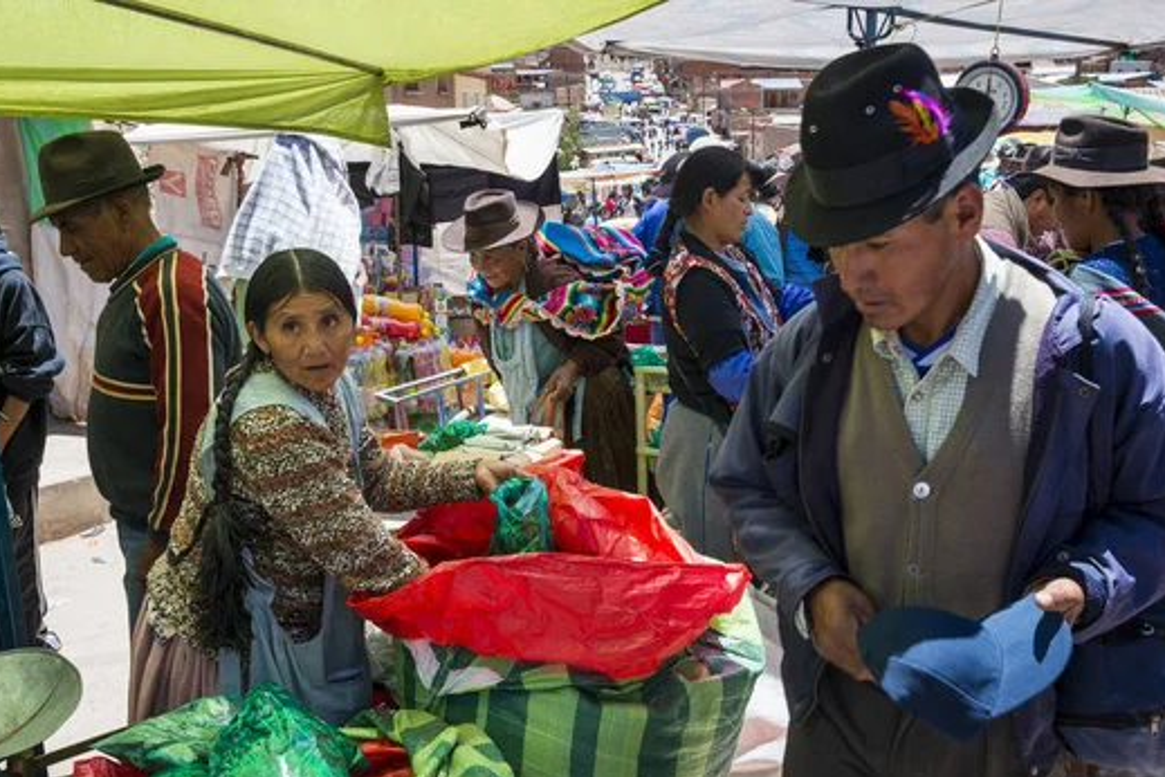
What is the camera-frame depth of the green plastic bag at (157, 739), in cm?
195.6
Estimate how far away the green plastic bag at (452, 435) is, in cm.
296.9
